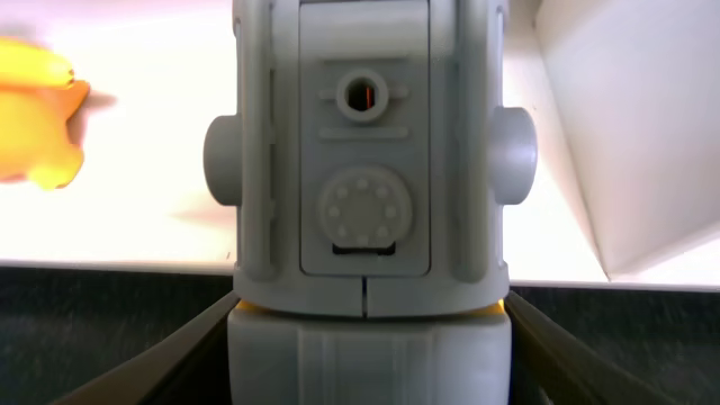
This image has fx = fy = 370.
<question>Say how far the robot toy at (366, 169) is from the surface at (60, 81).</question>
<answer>15.8 cm</answer>
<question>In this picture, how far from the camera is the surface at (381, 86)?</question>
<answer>6.8 cm</answer>
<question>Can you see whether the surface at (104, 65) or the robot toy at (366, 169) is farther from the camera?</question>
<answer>the surface at (104, 65)</answer>
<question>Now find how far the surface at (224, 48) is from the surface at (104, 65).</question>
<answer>7.5 cm</answer>
